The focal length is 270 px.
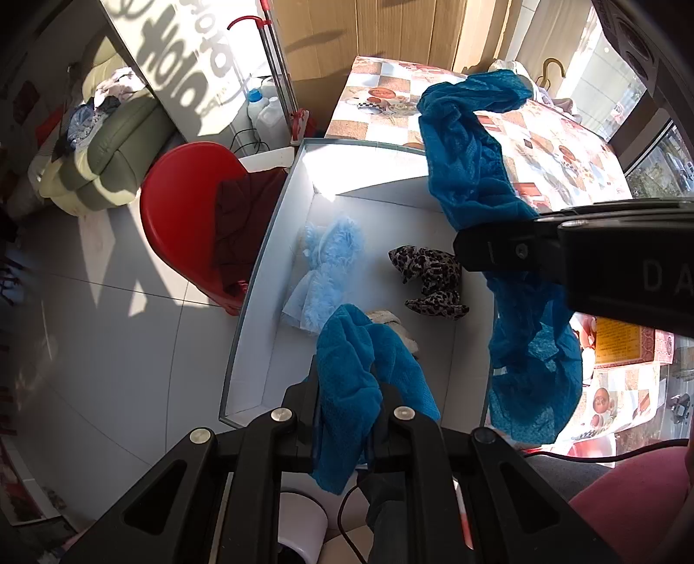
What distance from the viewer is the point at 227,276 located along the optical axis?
598 mm

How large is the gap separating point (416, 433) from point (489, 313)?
17.2 centimetres

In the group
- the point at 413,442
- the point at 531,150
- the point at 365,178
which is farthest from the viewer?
the point at 531,150

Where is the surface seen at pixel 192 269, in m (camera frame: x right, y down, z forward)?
(-0.329, -0.060, 0.528)

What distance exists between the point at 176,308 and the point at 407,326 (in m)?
0.954

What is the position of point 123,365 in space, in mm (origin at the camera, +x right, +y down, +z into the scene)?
(-960, 304, 860)

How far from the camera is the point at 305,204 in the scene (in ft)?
1.027

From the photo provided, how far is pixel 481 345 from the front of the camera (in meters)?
0.208

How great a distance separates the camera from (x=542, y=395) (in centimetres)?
7.6

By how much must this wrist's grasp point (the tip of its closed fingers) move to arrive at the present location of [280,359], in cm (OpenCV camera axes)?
(-6.6, 3.5, 15.2)

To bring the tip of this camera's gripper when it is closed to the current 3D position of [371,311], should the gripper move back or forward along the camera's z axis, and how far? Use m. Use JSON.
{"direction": "forward", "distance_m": 0.164}

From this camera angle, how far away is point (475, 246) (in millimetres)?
97

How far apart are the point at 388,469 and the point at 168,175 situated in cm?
59.6

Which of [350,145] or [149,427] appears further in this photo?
[149,427]

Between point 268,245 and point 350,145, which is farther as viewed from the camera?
point 350,145

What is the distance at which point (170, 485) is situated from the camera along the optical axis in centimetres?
4.7

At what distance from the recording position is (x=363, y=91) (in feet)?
1.335

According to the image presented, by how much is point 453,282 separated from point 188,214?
53.5 centimetres

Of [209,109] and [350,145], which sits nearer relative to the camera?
[350,145]

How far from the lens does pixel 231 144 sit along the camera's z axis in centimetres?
91.1

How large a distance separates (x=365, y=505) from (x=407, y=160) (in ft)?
3.103

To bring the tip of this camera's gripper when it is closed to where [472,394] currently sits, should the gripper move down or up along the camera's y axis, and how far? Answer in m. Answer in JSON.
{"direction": "down", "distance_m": 0.050}

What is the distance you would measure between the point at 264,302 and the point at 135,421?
111.8 centimetres

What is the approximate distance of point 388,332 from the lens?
5.11 inches

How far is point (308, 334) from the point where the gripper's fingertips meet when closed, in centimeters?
16.2

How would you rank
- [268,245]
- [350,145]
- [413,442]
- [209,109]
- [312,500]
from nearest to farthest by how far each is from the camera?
[413,442] → [268,245] → [350,145] → [312,500] → [209,109]

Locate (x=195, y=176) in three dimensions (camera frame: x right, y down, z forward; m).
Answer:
(-0.322, -0.267, 0.487)
